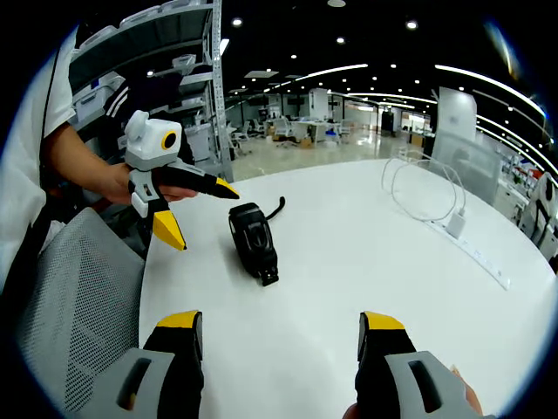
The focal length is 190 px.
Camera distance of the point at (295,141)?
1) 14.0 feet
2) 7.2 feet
1
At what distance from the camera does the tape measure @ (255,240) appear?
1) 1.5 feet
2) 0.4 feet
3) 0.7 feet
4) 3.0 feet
3
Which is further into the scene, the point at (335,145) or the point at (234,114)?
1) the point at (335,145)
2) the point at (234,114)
2
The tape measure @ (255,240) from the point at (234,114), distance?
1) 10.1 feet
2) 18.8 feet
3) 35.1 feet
2
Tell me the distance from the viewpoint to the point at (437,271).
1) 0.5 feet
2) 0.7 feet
2
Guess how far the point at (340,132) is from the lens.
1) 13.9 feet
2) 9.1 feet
1
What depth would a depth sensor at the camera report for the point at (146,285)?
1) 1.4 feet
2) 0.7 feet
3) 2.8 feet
2
